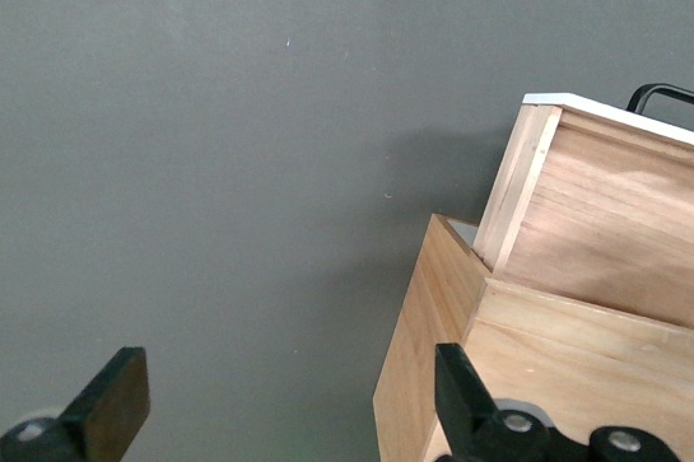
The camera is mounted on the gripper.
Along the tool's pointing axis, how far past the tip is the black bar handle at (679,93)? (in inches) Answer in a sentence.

In the pointing direction, the distance still to close between the jaws and the black bar handle at (679,93) is 9.8 inches.

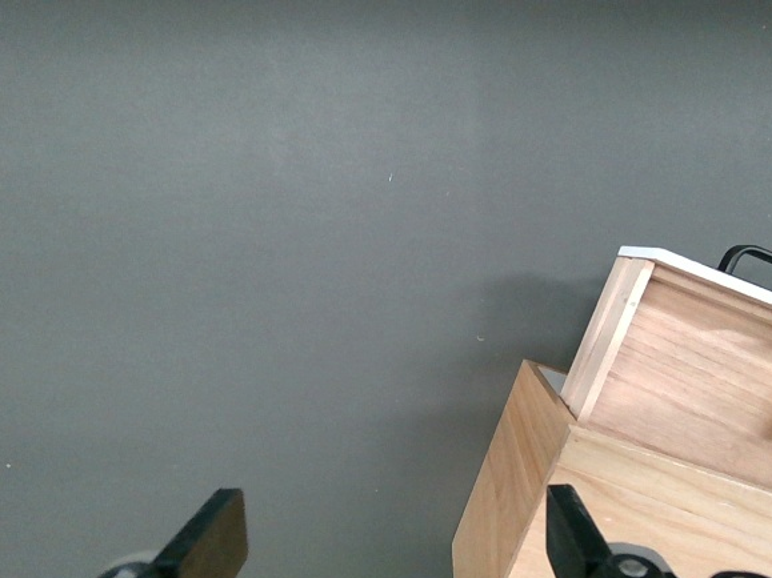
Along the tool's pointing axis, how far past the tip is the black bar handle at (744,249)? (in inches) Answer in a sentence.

In the pointing direction, the distance still to close between the jaws and the black bar handle at (744,249) is 10.6 inches.

